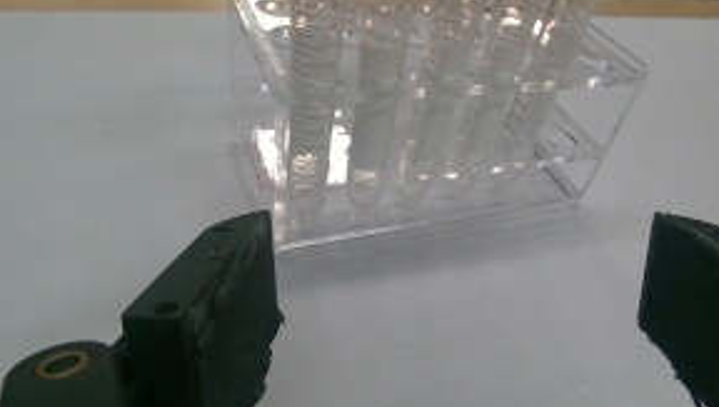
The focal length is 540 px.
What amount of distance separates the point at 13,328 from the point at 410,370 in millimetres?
128

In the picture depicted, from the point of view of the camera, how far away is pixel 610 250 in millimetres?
240

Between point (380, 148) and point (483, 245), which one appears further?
point (483, 245)

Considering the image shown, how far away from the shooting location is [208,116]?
0.28 meters

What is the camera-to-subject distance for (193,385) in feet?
0.22

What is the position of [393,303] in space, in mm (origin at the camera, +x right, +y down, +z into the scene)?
(13, 38, 203)

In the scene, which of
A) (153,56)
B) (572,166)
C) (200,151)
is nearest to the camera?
(200,151)

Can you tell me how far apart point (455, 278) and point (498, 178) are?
51 mm

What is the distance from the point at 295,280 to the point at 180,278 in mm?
132

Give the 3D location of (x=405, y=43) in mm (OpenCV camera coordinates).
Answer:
(15, -51, 178)

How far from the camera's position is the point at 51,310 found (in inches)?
7.28

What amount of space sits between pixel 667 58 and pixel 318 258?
361 mm

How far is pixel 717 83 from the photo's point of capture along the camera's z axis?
400mm

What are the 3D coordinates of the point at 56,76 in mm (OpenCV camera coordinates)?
(-153, -64, 293)

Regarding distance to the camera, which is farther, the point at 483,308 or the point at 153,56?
the point at 153,56

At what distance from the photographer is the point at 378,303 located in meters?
0.20

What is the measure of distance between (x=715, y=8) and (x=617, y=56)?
516mm

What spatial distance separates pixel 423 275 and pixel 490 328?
0.03 m

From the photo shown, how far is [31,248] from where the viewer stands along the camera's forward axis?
204 mm

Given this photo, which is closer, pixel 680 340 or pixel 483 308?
pixel 680 340

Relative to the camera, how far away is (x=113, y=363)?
66 millimetres

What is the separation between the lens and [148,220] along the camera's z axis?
22.2 cm

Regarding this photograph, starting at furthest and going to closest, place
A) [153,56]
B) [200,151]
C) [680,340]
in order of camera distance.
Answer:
[153,56] → [200,151] → [680,340]
